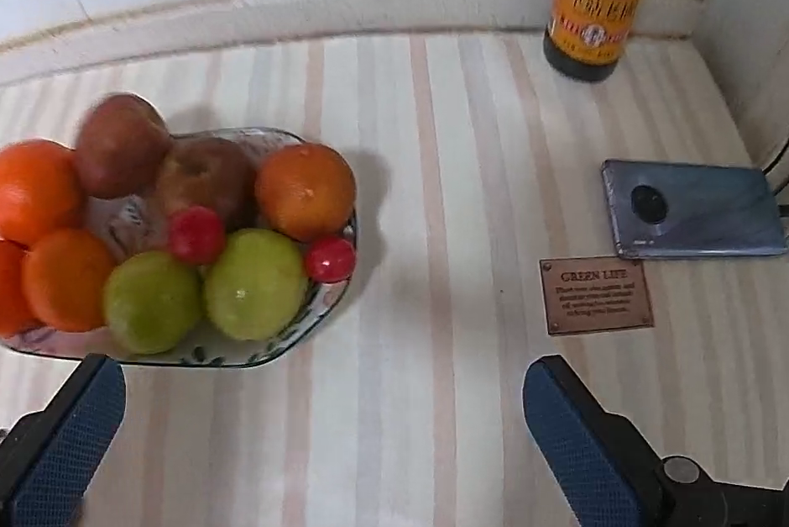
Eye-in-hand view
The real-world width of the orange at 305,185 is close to 5.3 cm.
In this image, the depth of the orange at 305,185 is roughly 26.7 cm.
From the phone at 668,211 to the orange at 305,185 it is 24.5 cm.
